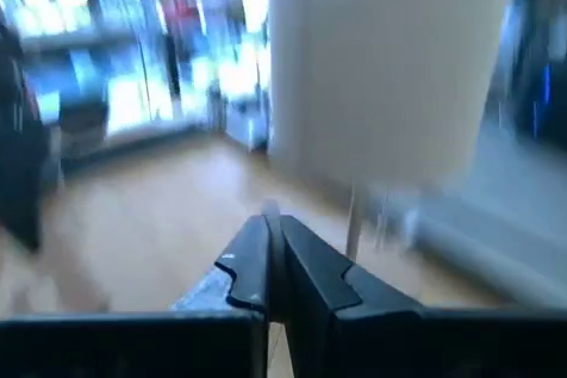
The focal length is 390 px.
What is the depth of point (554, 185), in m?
2.099
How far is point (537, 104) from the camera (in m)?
2.380
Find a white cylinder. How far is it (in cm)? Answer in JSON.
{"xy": [387, 13], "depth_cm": 21.0}
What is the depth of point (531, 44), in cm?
228.8
